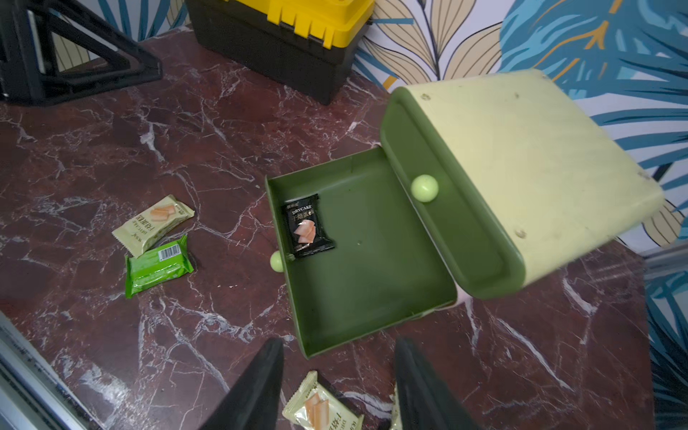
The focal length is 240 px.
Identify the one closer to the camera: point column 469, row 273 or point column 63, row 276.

point column 469, row 273

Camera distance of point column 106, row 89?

16.6 centimetres

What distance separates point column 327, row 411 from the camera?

27.8 centimetres

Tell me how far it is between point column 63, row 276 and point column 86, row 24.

30.4 centimetres

